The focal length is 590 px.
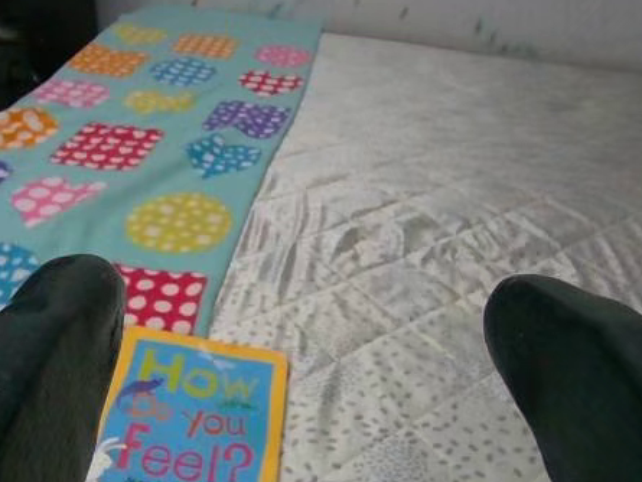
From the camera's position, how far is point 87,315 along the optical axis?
80 millimetres

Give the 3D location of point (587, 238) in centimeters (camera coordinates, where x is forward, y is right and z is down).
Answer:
(86.2, 37.7, -0.2)

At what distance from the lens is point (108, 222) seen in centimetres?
74.3

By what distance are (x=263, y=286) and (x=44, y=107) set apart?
57.9cm

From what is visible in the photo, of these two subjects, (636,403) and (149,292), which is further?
(149,292)

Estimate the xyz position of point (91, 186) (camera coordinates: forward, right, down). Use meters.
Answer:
(0.804, -0.323, -0.076)

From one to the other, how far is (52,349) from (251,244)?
0.688 metres

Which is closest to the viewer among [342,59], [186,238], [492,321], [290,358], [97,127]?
[492,321]

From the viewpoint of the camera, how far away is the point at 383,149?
40.59 inches

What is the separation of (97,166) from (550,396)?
863 mm

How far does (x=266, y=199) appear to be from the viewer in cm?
84.7

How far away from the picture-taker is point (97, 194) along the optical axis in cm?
79.1

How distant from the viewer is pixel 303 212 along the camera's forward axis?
83.1cm

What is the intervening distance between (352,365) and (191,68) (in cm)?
84.5

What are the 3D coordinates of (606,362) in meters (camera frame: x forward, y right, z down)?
(0.074, 0.035, 0.015)

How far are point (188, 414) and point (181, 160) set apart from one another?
1.578ft

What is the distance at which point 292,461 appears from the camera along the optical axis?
505 millimetres

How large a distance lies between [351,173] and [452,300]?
0.311m

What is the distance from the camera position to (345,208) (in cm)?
85.3

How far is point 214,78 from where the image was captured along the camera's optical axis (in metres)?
1.189

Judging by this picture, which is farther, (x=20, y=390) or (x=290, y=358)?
(x=290, y=358)

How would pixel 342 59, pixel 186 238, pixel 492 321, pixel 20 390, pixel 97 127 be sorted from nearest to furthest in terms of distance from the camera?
pixel 20 390 < pixel 492 321 < pixel 186 238 < pixel 97 127 < pixel 342 59

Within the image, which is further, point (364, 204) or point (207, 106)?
point (207, 106)
